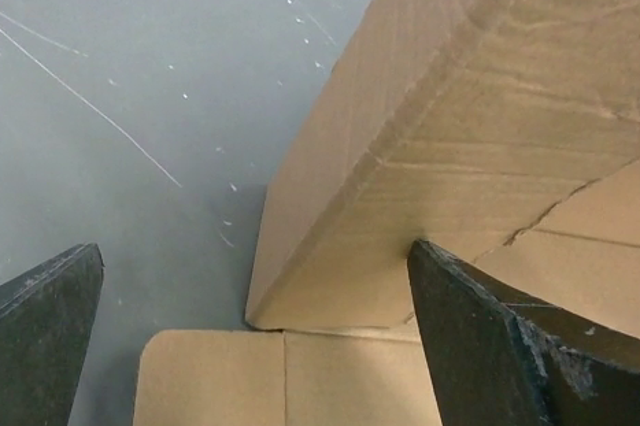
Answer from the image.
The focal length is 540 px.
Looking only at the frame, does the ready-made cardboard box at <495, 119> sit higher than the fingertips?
Yes

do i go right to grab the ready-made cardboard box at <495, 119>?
Yes

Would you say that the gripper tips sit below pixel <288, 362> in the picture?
No

